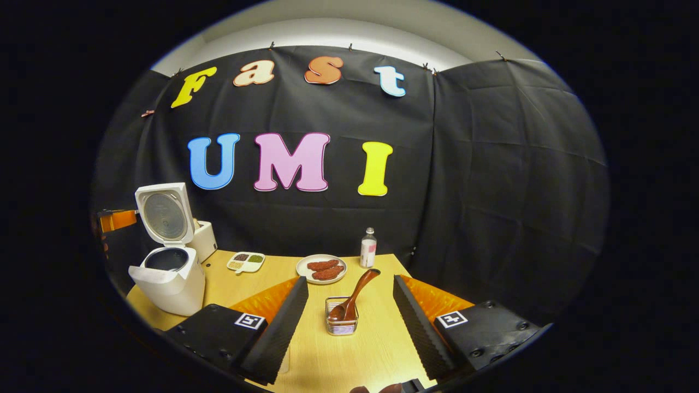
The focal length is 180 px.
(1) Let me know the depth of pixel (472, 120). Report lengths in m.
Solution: 0.690m.
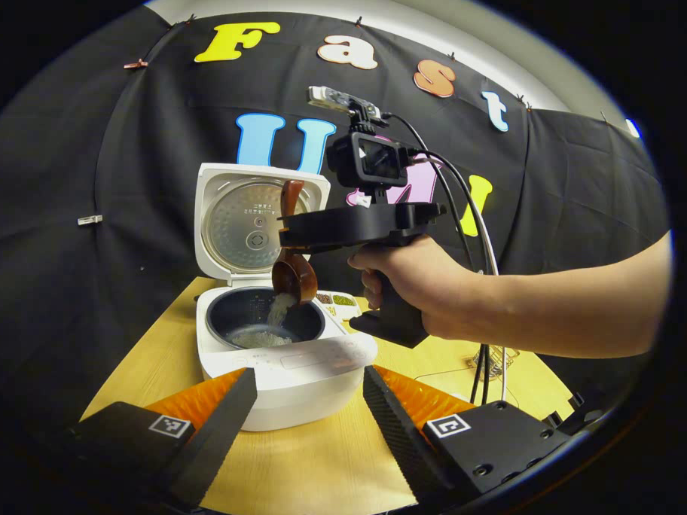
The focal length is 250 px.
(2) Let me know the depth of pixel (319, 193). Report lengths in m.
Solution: 0.419m.
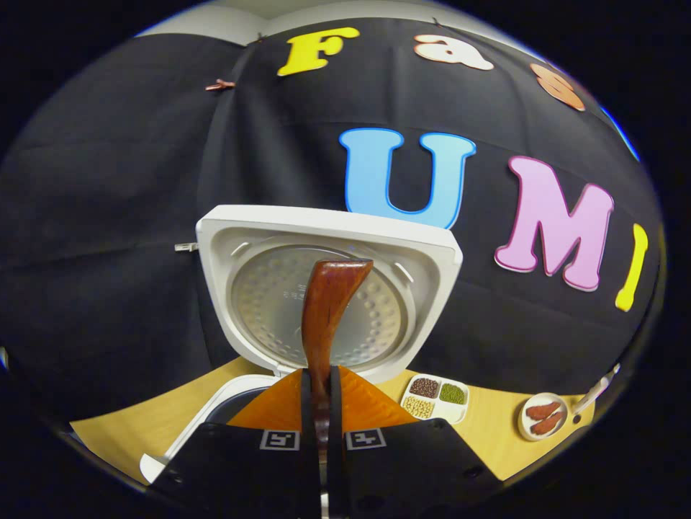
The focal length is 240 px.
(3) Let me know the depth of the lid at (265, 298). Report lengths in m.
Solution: 0.230m.
